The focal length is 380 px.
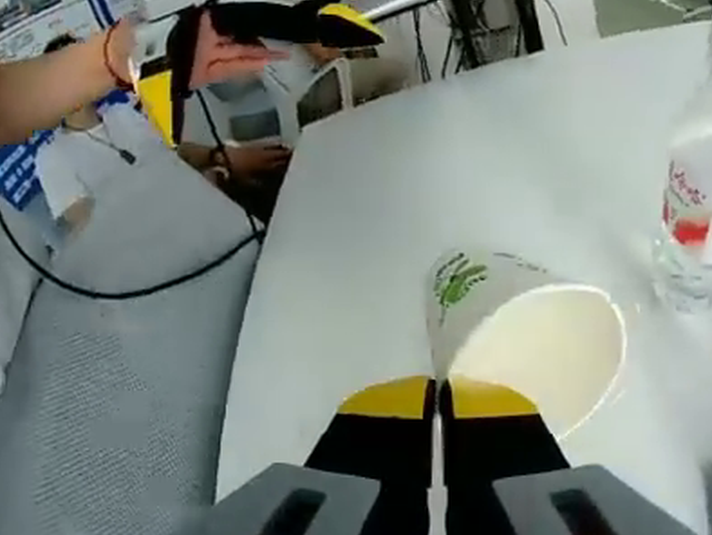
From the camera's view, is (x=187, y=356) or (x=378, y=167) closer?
(x=187, y=356)

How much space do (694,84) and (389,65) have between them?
1489 millimetres

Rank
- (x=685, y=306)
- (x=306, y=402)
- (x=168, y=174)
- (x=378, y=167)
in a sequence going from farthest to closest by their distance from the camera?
(x=378, y=167) → (x=168, y=174) → (x=306, y=402) → (x=685, y=306)

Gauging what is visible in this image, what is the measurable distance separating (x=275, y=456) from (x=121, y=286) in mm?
175

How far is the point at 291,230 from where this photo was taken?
40.5 centimetres

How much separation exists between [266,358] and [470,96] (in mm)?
393

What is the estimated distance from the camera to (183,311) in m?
0.312

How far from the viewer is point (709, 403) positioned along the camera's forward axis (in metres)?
0.135

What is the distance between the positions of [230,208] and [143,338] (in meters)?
0.180

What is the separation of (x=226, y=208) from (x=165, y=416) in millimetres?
225

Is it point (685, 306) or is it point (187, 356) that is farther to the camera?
point (187, 356)

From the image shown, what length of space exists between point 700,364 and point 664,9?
3.434 m

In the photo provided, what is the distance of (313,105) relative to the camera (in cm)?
132.2

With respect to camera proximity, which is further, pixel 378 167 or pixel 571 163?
pixel 378 167

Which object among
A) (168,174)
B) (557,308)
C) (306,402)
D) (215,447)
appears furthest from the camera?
(168,174)

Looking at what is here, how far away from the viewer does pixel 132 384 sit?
251mm

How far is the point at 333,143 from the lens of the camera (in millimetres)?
499

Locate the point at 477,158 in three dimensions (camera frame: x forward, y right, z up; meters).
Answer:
(0.355, 0.121, 0.109)

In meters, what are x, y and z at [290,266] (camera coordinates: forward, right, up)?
(0.367, -0.064, 0.000)

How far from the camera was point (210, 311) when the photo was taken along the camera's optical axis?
0.336 meters

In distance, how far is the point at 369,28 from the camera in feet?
0.660

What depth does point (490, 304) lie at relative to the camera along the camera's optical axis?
0.110 meters

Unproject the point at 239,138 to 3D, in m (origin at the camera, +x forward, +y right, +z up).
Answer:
(1.464, -0.499, 0.509)
